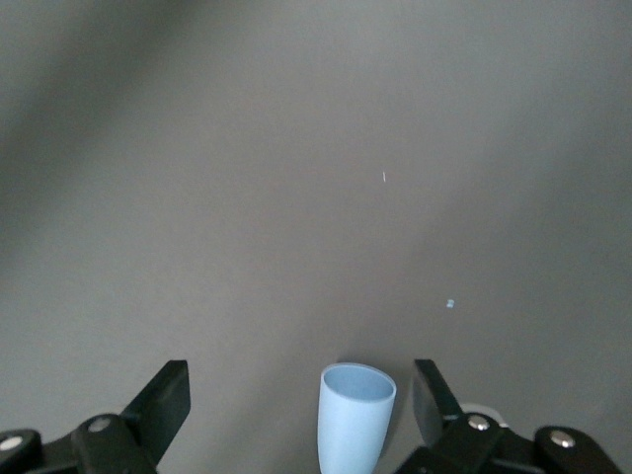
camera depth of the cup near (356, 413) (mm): 378
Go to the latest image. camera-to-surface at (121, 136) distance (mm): 448
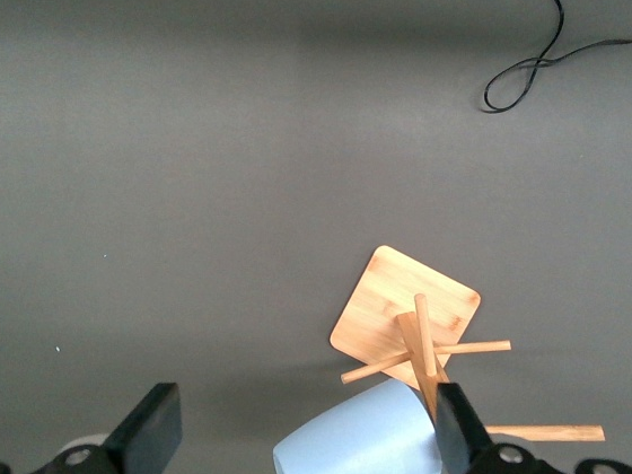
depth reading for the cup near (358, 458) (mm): 290
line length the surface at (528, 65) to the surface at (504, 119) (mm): 77
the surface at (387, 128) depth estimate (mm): 593
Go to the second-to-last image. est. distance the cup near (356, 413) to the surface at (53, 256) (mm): 396
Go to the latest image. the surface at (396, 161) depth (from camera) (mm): 595
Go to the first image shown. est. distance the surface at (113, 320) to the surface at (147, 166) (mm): 188
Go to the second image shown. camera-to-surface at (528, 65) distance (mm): 574
